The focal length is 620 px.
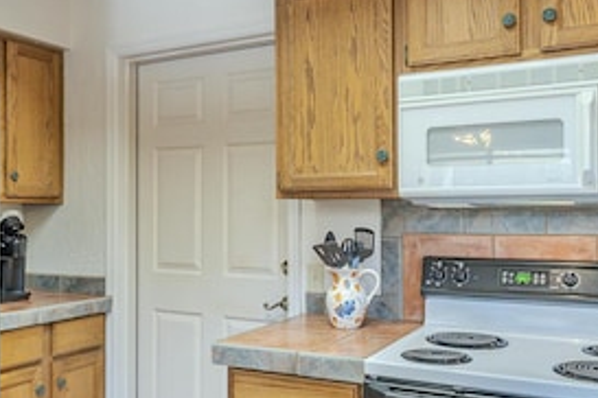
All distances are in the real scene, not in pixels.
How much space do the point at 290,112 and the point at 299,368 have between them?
86 cm

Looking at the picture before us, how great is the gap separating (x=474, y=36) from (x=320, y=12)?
514 millimetres

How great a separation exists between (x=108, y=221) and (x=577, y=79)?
207 centimetres

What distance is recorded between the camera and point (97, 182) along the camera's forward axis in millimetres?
2897

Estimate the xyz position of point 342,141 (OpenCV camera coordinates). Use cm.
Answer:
(14, -19, 200)

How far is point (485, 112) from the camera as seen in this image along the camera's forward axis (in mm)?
1763

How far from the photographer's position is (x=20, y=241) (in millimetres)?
2732

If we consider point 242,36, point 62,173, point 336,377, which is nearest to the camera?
point 336,377

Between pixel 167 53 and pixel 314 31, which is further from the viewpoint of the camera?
pixel 167 53

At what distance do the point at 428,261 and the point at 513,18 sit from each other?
804 mm

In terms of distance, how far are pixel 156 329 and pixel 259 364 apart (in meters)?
1.27

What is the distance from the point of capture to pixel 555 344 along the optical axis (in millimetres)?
1768

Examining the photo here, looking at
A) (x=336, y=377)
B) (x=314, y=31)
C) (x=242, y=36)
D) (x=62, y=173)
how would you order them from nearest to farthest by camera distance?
(x=336, y=377), (x=314, y=31), (x=242, y=36), (x=62, y=173)

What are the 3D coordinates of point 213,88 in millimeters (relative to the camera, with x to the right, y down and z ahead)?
(-380, -489, 2740)

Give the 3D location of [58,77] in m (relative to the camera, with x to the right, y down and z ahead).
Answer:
(-1.17, -0.59, 3.00)

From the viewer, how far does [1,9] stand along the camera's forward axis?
2.66 meters

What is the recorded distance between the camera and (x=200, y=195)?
278 centimetres

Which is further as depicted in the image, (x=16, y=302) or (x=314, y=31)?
(x=16, y=302)

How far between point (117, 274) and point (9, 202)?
1.94ft

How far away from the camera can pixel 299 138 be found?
2067 mm

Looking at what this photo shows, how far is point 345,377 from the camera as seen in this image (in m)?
1.62

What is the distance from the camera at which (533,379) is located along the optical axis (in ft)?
4.60

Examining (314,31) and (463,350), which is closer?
(463,350)
